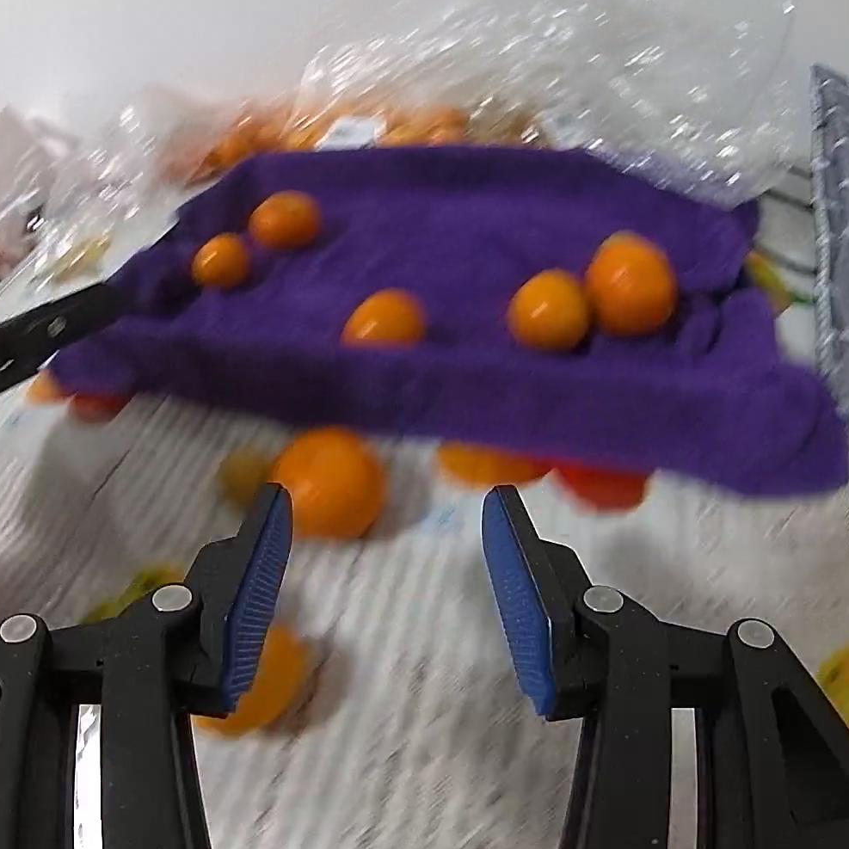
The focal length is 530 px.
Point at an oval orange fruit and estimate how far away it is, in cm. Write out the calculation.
Position in the image: (550, 315)
Endpoints: (507, 310), (589, 310)
Size in pixels = 589 − 507 = 82 px
Real size ≈ 3.5 cm
Distance = focal length × real size / size in pixels = 530 × 3.5 / 82 = 22.6 cm
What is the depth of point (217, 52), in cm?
50.1
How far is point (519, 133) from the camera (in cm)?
35.2
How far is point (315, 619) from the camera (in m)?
0.160
